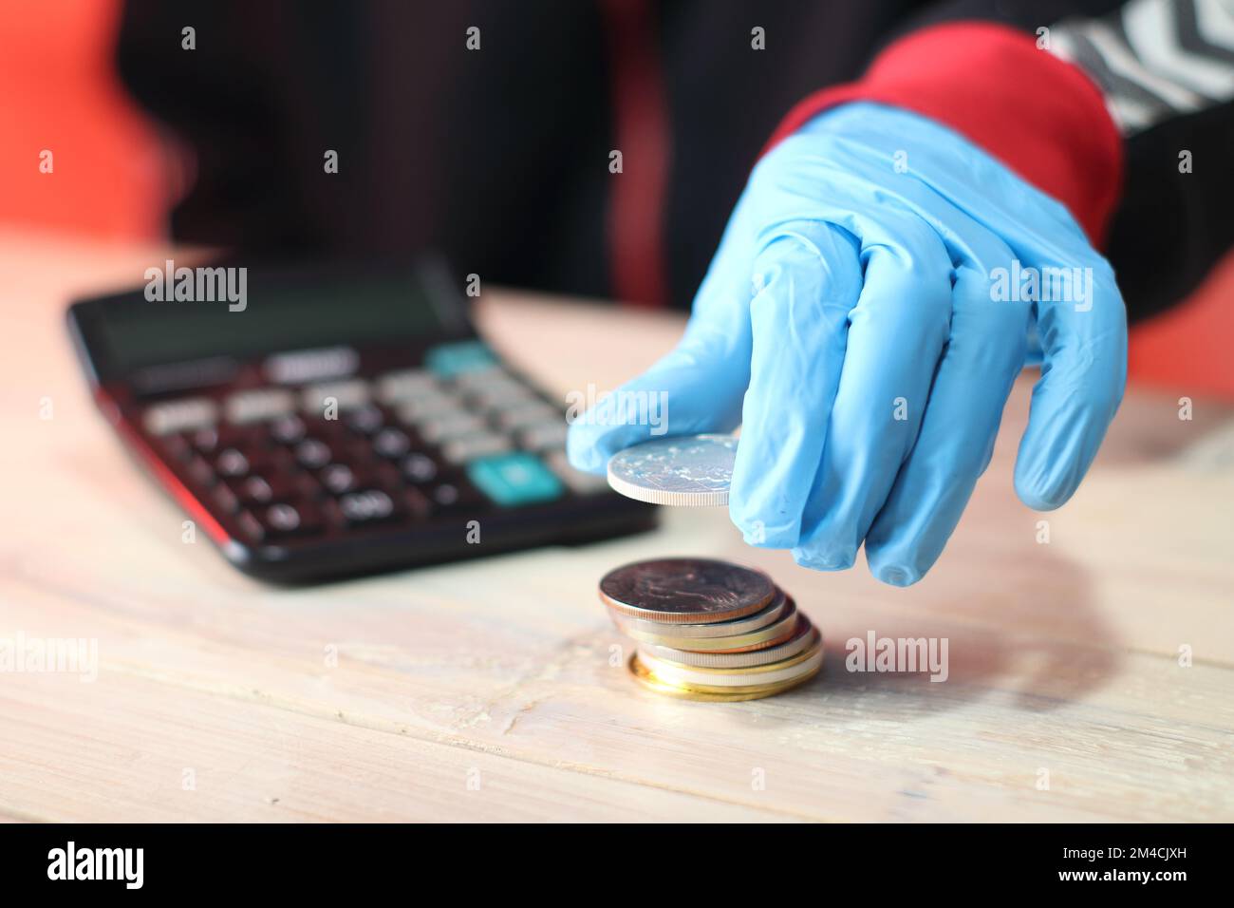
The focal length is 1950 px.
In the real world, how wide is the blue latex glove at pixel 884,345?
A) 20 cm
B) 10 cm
B
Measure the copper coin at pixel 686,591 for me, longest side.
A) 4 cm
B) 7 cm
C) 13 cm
A
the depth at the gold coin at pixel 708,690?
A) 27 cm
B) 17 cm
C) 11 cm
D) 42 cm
D
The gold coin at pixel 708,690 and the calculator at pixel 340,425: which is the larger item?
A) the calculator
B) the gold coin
A
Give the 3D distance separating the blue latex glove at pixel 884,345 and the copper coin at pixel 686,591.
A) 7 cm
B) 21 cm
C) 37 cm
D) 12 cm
A
